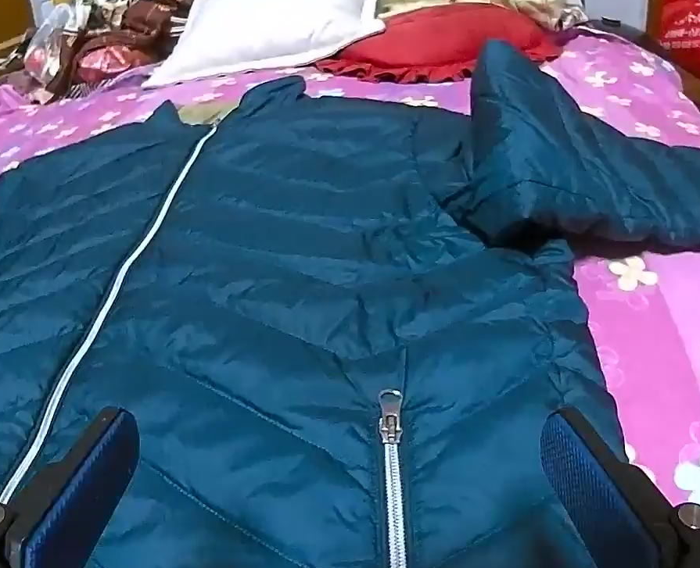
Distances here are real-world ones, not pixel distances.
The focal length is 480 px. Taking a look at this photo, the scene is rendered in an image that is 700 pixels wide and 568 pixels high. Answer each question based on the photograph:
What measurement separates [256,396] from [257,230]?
5.96 inches

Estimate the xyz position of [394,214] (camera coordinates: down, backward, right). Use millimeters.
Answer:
(-51, -351, 33)

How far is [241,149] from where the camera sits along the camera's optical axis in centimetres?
44.4

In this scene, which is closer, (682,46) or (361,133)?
(361,133)

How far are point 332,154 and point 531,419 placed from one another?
0.307m

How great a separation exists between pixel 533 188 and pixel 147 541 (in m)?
0.281

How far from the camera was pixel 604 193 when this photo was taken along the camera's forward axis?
29.5cm

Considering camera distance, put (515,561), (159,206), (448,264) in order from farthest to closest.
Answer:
1. (159,206)
2. (448,264)
3. (515,561)

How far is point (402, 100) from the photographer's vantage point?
1.947 feet

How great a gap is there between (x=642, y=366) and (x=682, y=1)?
1.244m

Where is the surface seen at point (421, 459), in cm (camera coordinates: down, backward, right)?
(7.4, -19.5, 3.1)

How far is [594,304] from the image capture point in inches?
11.21

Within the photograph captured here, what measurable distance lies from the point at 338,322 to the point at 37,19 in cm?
150.0

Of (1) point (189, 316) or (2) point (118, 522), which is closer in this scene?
(2) point (118, 522)

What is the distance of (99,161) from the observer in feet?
1.511

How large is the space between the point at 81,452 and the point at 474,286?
9.00 inches

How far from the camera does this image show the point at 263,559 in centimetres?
16.3

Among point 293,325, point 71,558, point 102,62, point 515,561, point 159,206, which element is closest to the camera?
point 71,558

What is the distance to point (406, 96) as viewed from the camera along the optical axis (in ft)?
1.977

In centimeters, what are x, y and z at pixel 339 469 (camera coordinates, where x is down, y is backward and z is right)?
(7.8, -19.4, -0.4)

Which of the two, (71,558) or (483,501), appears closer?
(71,558)

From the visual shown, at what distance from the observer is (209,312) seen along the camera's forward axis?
26.7cm

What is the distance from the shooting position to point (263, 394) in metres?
0.224
